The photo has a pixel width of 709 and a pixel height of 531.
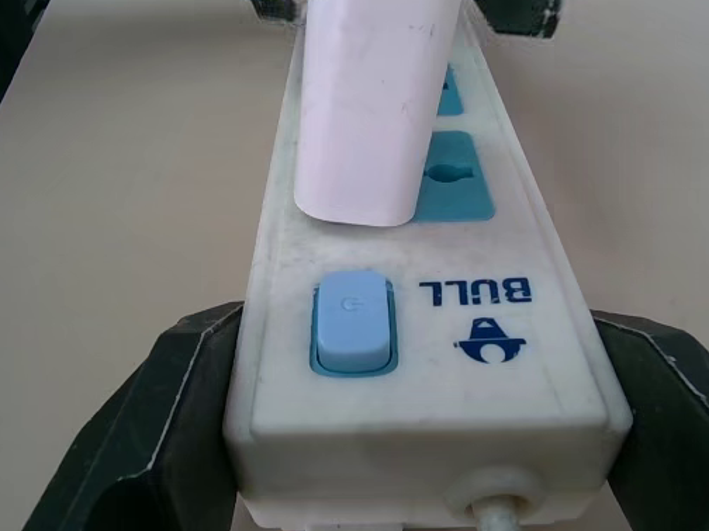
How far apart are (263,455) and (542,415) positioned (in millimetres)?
37

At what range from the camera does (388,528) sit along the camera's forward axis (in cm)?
8.8

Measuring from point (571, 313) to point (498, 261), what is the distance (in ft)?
0.05

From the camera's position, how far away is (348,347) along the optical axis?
7.6 centimetres

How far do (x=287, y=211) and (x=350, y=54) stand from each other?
0.03 meters

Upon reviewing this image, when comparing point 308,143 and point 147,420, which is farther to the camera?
point 308,143

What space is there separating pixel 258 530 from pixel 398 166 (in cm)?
6.8

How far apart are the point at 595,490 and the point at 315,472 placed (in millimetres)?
40

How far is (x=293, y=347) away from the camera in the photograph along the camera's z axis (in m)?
0.08

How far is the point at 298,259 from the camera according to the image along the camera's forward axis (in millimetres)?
94

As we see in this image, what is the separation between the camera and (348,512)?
83 mm

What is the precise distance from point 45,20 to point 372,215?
0.25 meters

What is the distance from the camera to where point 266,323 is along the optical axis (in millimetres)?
84

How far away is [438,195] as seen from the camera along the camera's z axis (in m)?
0.10

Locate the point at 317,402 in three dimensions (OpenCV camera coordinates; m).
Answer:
(-0.005, 0.018, 0.074)

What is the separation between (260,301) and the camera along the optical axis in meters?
0.09

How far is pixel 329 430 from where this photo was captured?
0.234 feet

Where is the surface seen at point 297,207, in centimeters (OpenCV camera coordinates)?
(-1.0, -1.1, 10.3)

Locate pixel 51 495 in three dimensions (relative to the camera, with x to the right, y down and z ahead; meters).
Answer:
(-0.032, 0.024, 0.058)
